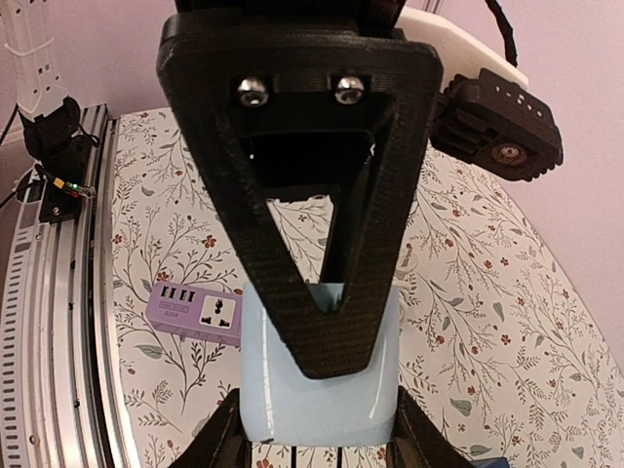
[INFO] viewer distance to pixel [123, 90]: 57.2 cm
[INFO] true distance pixel [123, 90] to pixel [88, 49]: 12.2 cm
[INFO] farther from camera (pixel [153, 447] vs pixel [26, 306]): Pixel [26, 306]
[INFO] relative depth pixel [534, 297] wrt pixel [473, 393]: 10.6 cm
[INFO] depth reading for pixel [476, 36]: 56.7 cm
[INFO] pixel [476, 36] to pixel [473, 393] straight line: 67.1 cm
[INFO] distance between pixel [534, 297] and pixel [26, 306]: 73.1 cm
